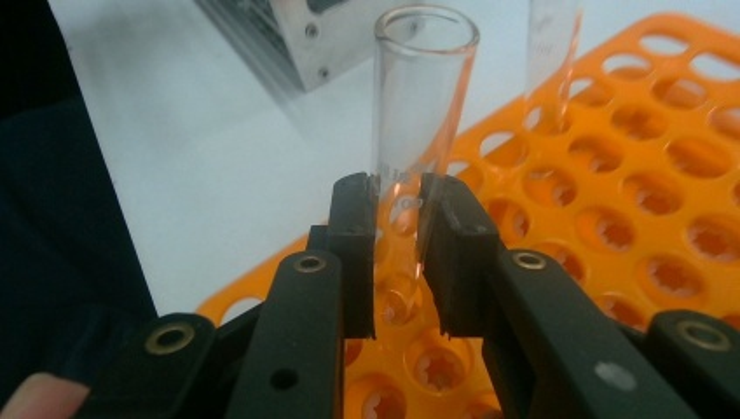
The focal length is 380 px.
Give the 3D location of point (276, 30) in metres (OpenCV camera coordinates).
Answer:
(-0.057, -0.110, 0.232)

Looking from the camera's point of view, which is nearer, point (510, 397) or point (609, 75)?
point (510, 397)

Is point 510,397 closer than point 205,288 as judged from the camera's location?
Yes

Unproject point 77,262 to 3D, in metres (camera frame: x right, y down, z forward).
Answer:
(-0.233, 0.043, 0.301)

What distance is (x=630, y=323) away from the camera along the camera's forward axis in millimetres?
109

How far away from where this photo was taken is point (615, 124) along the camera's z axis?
14.3 centimetres

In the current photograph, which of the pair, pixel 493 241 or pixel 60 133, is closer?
pixel 493 241

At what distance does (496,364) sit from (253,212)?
0.164m

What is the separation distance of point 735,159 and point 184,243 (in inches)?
9.43

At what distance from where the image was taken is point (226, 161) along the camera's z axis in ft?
0.764

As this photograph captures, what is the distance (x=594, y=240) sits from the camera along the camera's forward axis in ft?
0.398

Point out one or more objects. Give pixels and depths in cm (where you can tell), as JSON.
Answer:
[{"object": "clear glass test tube", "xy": [423, 86]}, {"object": "orange rack", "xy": [664, 175], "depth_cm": 12.7}]

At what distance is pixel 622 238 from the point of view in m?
0.120

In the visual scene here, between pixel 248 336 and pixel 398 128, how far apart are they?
48mm

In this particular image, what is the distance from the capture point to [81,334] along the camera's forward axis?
10.92 inches

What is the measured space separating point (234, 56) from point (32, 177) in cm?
20.1

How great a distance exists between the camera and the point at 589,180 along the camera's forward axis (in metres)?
0.131

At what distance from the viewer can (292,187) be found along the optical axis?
0.214 metres
